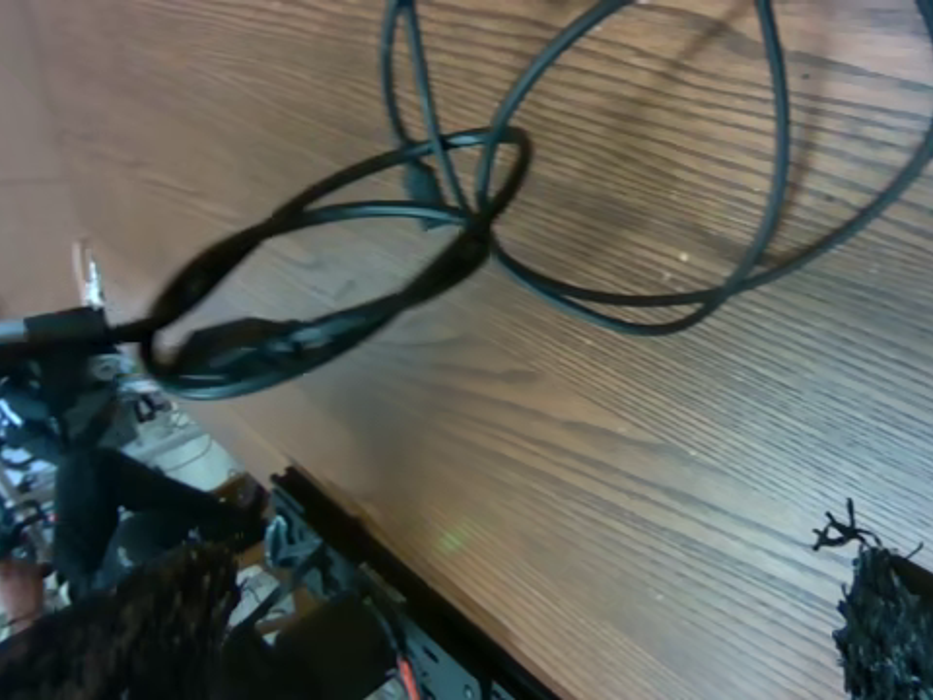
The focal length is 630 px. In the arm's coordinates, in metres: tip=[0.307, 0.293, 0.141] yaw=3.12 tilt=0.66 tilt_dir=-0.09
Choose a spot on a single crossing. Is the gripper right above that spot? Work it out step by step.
Single crossing: pixel (457, 193)
Where the gripper would land: (833, 319)
Gap right in the picture ≈ -0.172 m
Gap up in the picture ≈ 0.023 m
Picture right, in the arm's axes = (cos(yaw), sin(yaw)) = (cos(3.12), sin(3.12)) = (-1.000, 0.022)
Picture up, in the arm's axes = (-sin(yaw), cos(yaw)) = (-0.022, -1.000)
Move = gap right × picture right + gap up × picture up = -0.172 × (-1.000, 0.022) + 0.023 × (-0.022, -1.000) = (0.171, -0.027) m
New position = tip + move = (0.307, 0.293) + (0.171, -0.027) = (0.478, 0.266) m
Length of the move = √(0.171² + (-0.027)²) = 0.173 m
Lined up (within 0.02 m)? 0.173 ≥ 0.02, so no
